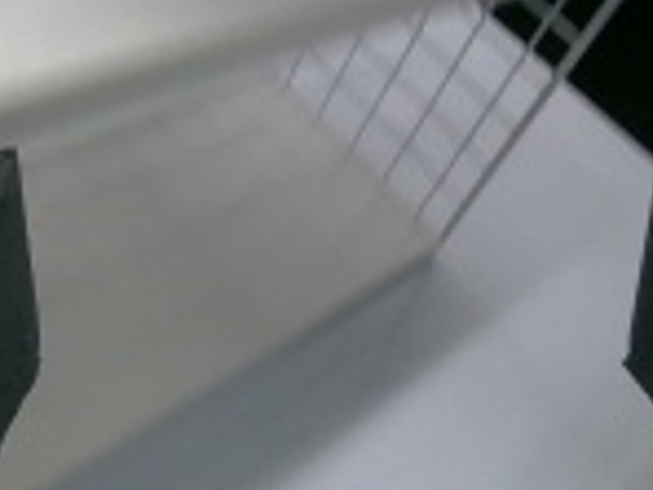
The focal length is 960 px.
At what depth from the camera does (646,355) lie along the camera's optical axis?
108mm

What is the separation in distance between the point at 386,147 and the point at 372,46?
0.304ft

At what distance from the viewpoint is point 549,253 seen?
0.535 m

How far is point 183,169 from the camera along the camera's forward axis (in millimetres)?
442

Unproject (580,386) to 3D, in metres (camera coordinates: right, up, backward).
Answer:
(0.123, -0.069, -0.476)

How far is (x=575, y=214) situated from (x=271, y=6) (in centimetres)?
35.3

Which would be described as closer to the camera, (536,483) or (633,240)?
(536,483)

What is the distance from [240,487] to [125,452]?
4.6 cm

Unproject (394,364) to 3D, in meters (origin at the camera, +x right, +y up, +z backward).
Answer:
(0.030, -0.054, -0.435)

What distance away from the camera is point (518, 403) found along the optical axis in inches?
17.74

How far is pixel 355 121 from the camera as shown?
542mm

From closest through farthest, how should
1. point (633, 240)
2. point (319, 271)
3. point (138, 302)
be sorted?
1. point (138, 302)
2. point (319, 271)
3. point (633, 240)

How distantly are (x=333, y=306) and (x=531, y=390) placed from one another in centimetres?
10.8

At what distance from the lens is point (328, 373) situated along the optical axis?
41.6cm

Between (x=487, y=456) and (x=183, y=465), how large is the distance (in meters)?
0.140

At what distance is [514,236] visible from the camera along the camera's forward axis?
53.3 cm

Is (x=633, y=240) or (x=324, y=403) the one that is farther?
(x=633, y=240)

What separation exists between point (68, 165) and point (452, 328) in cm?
19.5

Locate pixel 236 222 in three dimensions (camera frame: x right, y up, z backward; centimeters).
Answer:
(-4.1, 1.0, -43.5)

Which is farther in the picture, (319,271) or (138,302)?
(319,271)

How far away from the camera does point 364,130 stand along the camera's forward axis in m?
0.538

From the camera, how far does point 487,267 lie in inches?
19.94

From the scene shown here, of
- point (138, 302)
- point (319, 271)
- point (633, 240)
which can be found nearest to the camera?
point (138, 302)
